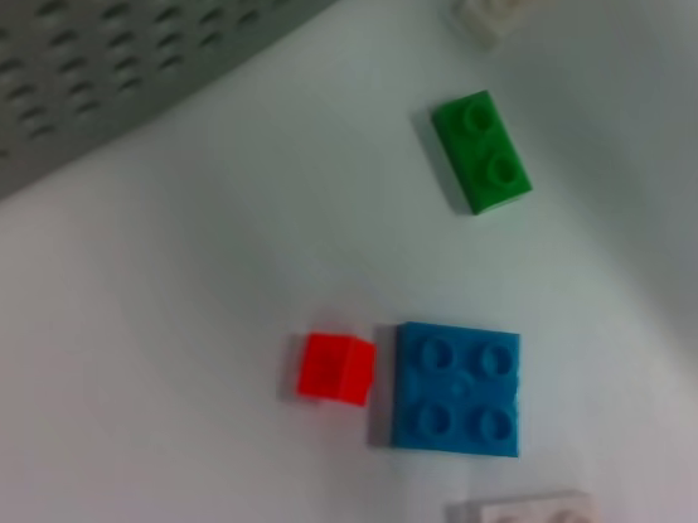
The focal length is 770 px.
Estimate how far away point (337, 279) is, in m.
0.202
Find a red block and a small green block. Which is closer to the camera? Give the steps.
Red block: pixel (338, 362), depth: about 18.3 cm
Small green block: pixel (470, 126), depth: about 20.7 cm
Compare the depths: 18.3 < 20.7
Answer: red block
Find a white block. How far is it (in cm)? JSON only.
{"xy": [495, 9], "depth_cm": 21.7}
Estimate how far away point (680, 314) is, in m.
0.220
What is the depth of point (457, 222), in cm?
21.3
